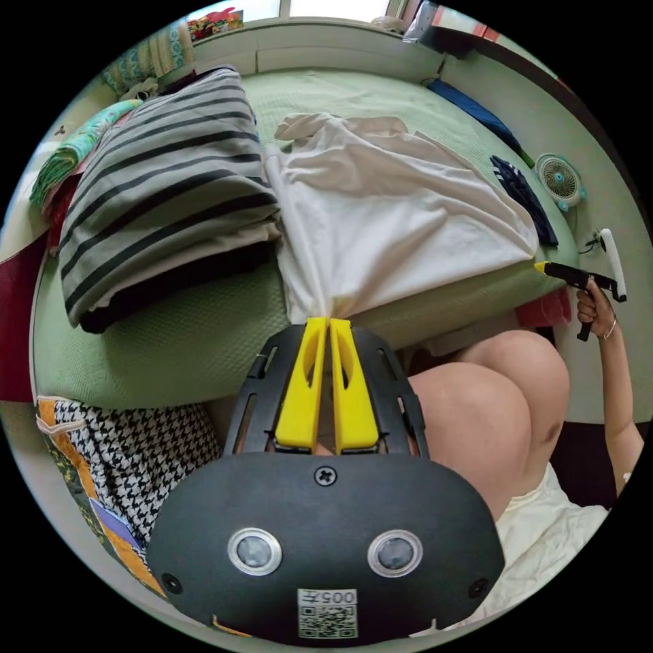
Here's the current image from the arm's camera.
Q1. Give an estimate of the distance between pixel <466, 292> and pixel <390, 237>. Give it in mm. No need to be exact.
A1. 155 mm.

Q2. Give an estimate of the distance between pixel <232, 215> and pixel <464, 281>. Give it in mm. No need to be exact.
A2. 337 mm.

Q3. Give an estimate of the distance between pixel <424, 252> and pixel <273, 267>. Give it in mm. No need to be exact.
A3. 224 mm.

